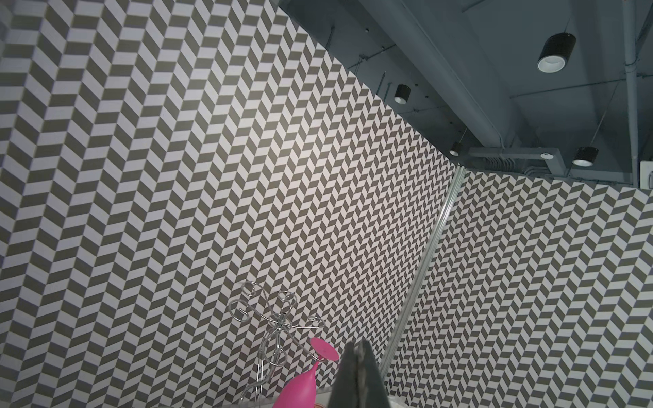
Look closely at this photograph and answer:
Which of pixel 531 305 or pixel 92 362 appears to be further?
pixel 531 305

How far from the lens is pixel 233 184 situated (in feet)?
1.66

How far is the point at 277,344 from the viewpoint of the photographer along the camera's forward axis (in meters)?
0.67

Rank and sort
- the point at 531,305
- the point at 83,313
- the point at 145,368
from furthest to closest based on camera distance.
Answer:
1. the point at 531,305
2. the point at 145,368
3. the point at 83,313

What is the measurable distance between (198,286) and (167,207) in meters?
0.18

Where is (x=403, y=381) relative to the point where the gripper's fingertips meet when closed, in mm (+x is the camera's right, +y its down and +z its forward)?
(219, 536, 784)

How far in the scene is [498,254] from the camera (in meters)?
0.73

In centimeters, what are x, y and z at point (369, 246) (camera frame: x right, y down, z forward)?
(7.7, 8.6, 74.8)

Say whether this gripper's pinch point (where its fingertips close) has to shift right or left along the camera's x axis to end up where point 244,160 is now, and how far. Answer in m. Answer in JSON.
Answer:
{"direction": "left", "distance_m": 0.223}

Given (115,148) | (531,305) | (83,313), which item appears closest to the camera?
(115,148)

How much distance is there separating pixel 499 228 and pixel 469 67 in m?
1.69

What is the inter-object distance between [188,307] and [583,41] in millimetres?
2487

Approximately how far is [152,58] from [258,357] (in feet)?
2.24

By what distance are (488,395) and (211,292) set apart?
817mm

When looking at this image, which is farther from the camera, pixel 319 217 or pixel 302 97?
pixel 319 217

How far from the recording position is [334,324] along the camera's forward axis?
0.76 m

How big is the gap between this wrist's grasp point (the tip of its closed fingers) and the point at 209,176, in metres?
0.50

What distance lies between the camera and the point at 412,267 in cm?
88.0

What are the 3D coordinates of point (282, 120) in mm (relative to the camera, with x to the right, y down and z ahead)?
(-144, -210, 520)

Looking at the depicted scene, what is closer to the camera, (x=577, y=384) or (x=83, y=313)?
(x=83, y=313)

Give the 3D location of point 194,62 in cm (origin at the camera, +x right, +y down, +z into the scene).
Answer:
(-27.7, -26.8, 41.6)

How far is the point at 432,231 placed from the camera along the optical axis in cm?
88.4

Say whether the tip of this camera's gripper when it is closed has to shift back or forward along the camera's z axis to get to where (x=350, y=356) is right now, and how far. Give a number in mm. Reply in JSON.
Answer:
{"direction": "back", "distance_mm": 17}

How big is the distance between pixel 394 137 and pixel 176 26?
1.759 feet

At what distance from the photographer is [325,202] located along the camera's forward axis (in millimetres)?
630

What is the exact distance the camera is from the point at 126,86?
382 millimetres

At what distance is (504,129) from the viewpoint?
2.23 metres
